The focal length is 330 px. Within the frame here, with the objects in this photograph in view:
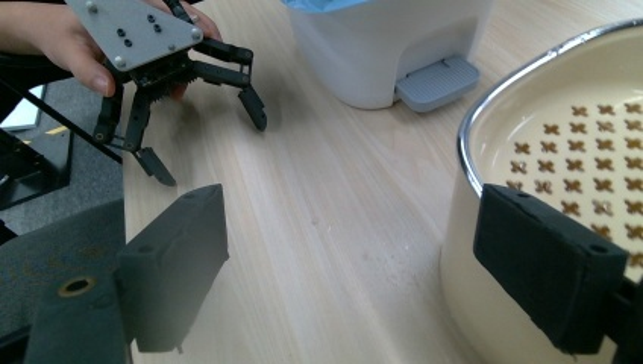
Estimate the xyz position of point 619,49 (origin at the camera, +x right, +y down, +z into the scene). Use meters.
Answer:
(0.136, -0.060, 0.149)

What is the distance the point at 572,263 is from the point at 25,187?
1625 millimetres

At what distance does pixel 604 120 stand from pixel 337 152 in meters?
0.183

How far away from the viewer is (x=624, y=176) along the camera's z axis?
135 mm

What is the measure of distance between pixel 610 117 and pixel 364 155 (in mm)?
166

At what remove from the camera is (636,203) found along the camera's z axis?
5.06 inches

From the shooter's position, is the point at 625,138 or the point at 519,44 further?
the point at 519,44

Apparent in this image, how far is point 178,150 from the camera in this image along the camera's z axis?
0.321 meters

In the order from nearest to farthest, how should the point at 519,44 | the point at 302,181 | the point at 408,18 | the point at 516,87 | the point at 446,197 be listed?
1. the point at 516,87
2. the point at 408,18
3. the point at 446,197
4. the point at 302,181
5. the point at 519,44

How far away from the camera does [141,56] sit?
222mm

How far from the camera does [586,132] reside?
0.490 ft

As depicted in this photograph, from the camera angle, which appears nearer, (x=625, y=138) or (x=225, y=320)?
(x=625, y=138)

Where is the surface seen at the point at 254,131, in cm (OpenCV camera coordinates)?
(-6.5, -4.9, 32.1)

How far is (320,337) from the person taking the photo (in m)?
0.212

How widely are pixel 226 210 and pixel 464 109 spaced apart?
0.230m

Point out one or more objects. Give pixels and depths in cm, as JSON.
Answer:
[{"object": "pot", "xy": [560, 175], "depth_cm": 14.0}]

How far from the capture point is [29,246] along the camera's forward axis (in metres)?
0.346

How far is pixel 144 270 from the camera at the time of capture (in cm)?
6.3
